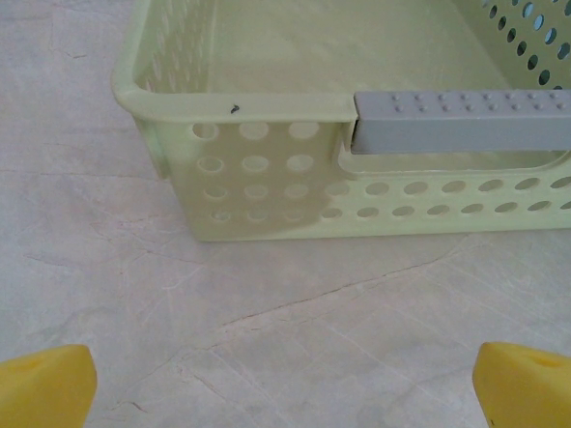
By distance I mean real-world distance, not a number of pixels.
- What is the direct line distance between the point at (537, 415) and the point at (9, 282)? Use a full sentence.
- In the real scene, the point at (537, 415) and the point at (9, 282) are separated by 0.183 m, point to point.
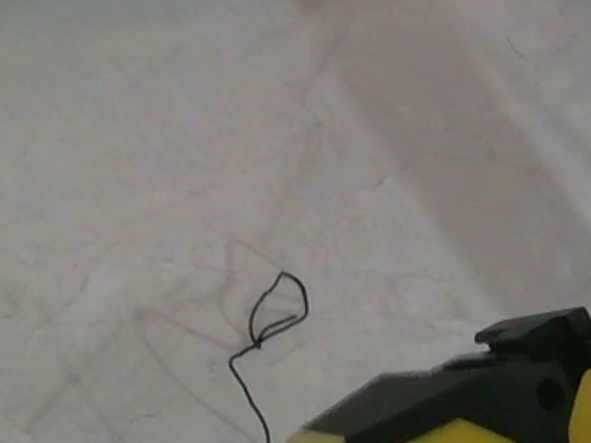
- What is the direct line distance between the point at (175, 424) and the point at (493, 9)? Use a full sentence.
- In the real scene, the point at (175, 424) and the point at (493, 9) are separated by 0.379 m, point to point.
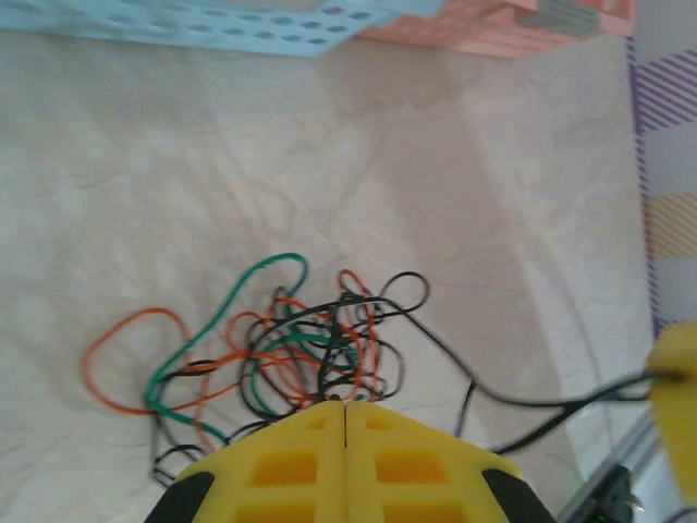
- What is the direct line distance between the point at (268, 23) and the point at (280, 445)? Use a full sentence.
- In the real scene, the point at (268, 23) and the point at (280, 445) are separated by 0.164 m, point to point.
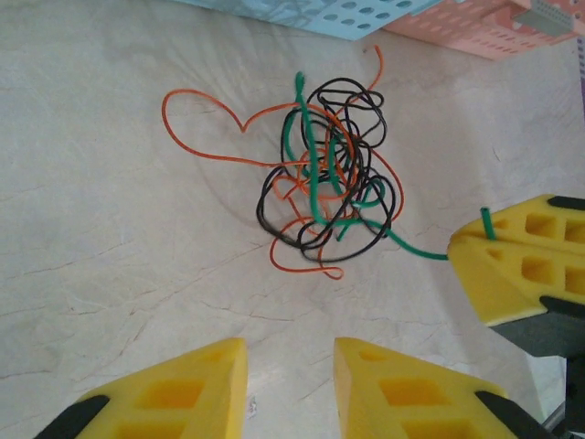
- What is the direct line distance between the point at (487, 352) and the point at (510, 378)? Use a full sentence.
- In the real scene, the point at (487, 352) and the point at (510, 378) are separated by 0.056 m, point to point.
